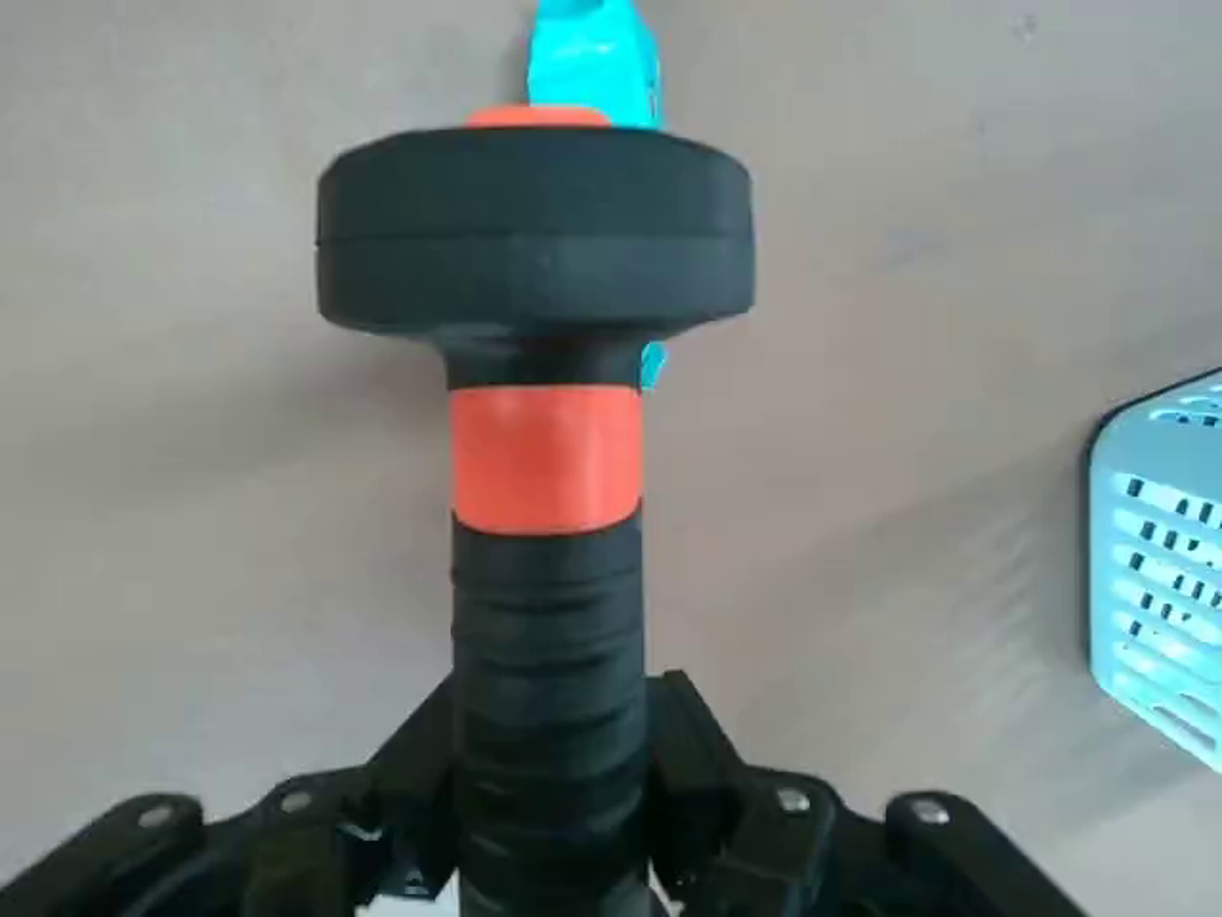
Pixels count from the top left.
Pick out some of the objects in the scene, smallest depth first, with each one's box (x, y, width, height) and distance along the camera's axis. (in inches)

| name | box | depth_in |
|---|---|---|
| turquoise plastic object | [527, 0, 141, 390] | 8.2 |
| light blue plastic basket | [1088, 373, 134, 397] | 12.9 |

